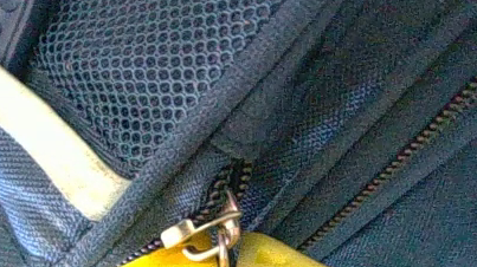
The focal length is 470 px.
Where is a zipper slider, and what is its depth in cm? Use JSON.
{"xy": [180, 234], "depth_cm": 7.8}
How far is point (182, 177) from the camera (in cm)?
8.2
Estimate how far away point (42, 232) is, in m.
0.099
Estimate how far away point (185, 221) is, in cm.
8.0
